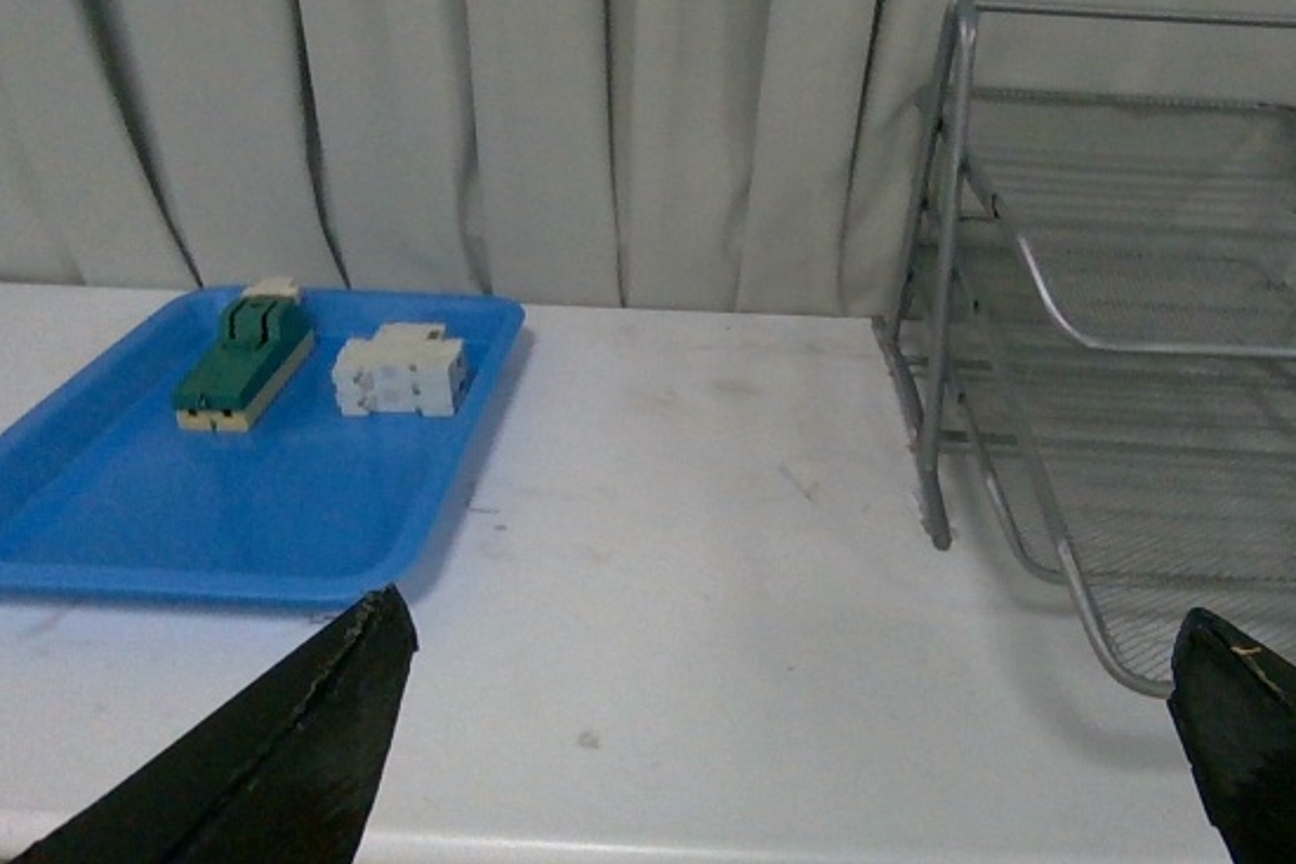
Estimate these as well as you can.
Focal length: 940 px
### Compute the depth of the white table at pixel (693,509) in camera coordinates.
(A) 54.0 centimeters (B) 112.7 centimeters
(A)

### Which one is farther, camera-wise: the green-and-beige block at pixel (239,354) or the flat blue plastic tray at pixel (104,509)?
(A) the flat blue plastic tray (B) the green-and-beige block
(B)

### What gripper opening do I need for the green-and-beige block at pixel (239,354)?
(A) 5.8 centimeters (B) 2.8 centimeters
(A)

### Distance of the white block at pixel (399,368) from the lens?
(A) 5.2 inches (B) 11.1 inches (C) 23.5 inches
(C)

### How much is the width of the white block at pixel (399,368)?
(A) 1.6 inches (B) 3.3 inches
(B)

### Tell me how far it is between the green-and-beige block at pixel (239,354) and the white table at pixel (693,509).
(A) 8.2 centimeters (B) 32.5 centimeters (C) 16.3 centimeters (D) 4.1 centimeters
(B)

